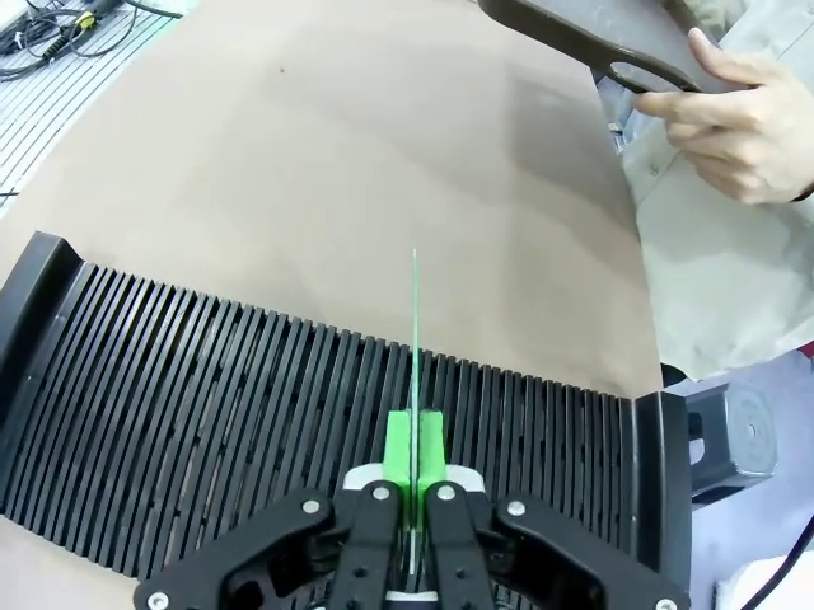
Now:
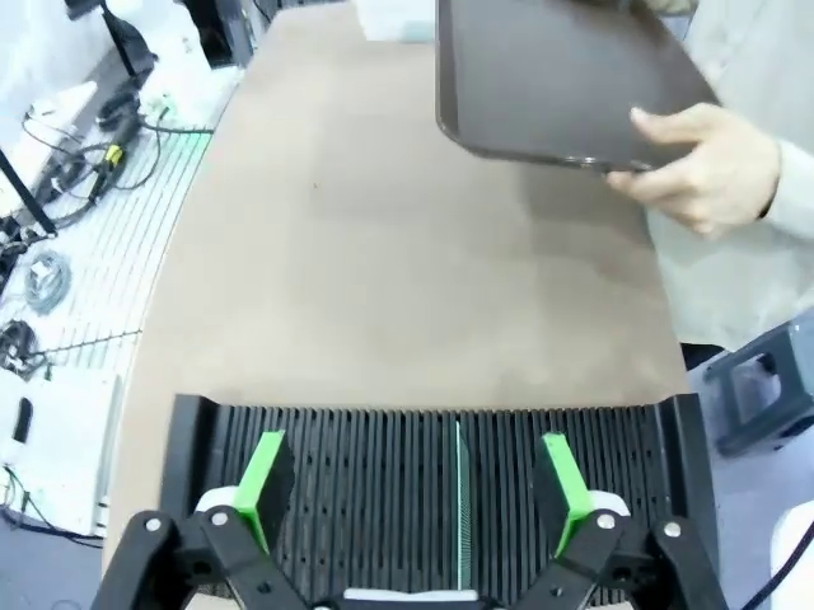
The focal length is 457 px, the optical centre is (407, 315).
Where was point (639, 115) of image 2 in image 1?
[700, 35]
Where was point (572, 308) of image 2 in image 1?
[546, 269]
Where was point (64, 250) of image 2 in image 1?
out of view
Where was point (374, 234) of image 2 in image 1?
[333, 130]
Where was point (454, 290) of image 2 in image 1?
[412, 209]
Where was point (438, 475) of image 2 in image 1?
[342, 421]
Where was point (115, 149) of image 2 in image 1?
[87, 14]
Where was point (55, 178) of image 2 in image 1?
[19, 32]
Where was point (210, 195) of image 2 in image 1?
[165, 55]
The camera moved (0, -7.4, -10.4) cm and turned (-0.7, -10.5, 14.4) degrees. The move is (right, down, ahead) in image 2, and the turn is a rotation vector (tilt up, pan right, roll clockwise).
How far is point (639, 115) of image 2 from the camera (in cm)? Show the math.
In image 1: (700, 35)
Lens distortion: too large to triangulate
Estimated depth ≈ 27.0 cm
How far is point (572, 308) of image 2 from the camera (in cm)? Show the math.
In image 1: (546, 269)
Lens distortion: too large to triangulate
Estimated depth ≈ 45.9 cm
